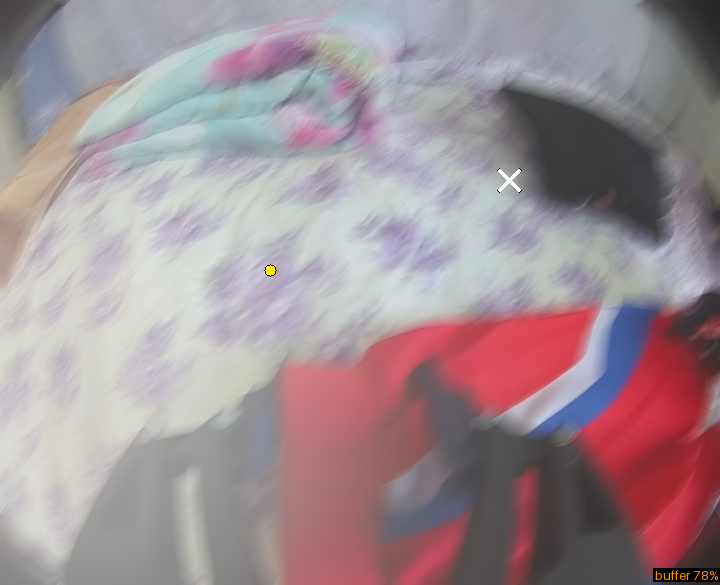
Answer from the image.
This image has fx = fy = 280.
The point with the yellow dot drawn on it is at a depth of 0.143m.
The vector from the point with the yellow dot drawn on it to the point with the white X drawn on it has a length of 0.246m.
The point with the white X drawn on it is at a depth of 0.234m.
